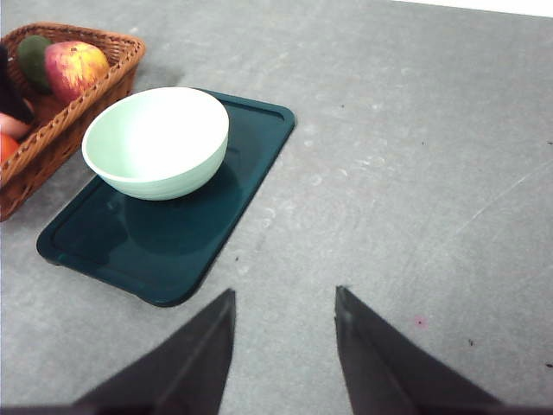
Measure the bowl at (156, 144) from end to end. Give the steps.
Actual size ≈ 13.3 cm
Opposite edges: (82, 143), (226, 143)
Apparent size = 226 − 82 = 144 px
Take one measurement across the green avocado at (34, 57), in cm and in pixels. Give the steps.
Actual size ≈ 6.3 cm
Opposite edges: (34, 35), (34, 87)
Apparent size = 87 − 35 = 52 px
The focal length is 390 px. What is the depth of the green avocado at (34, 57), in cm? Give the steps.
Distance from the camera = focal length × actual size ÷ apparent size = 390 × 6.3 ÷ 52 = 47.2 cm
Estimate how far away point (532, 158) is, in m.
0.405
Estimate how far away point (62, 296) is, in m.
0.332
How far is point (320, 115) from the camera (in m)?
0.468
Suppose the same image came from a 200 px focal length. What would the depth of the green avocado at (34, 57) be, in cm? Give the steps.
Distance from the camera = focal length × actual size ÷ apparent size = 200 × 6.3 ÷ 52 = 24.2 cm
